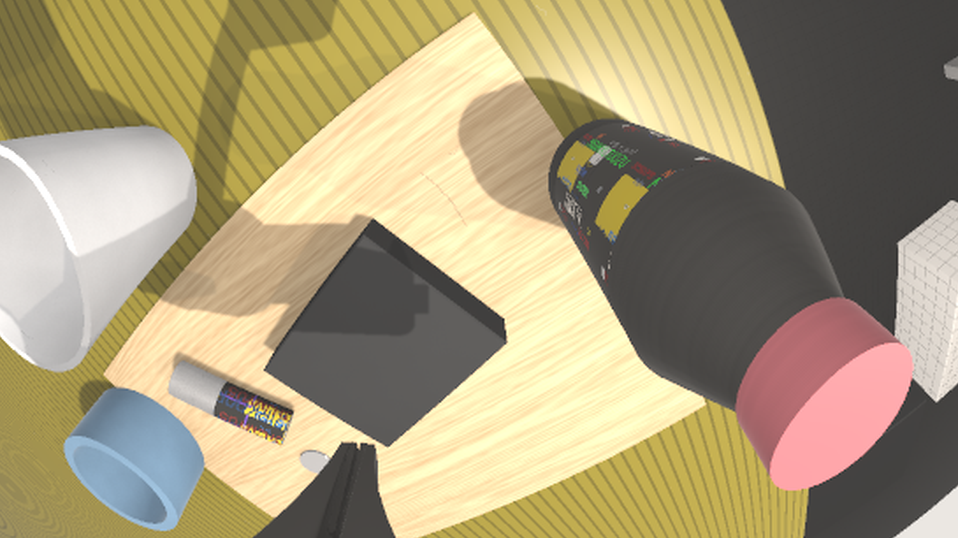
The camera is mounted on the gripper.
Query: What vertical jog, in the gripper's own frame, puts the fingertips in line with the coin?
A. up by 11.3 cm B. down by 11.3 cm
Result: B
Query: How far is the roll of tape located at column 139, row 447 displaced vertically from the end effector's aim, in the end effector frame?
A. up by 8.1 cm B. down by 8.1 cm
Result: B
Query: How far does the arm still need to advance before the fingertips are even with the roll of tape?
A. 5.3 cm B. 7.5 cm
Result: A
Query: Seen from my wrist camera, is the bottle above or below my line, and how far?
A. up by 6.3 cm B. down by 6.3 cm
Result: A
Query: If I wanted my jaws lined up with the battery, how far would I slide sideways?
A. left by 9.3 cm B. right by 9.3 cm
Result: A
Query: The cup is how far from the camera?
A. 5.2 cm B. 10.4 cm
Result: B
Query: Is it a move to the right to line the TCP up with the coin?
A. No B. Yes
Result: A
